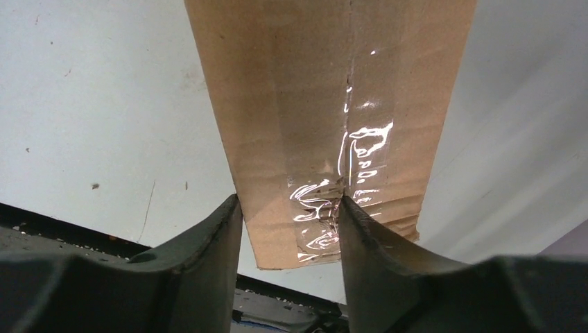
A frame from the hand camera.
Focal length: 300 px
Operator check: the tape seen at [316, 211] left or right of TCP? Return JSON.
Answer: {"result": "right"}
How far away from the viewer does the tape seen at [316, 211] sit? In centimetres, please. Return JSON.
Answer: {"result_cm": 14.9}
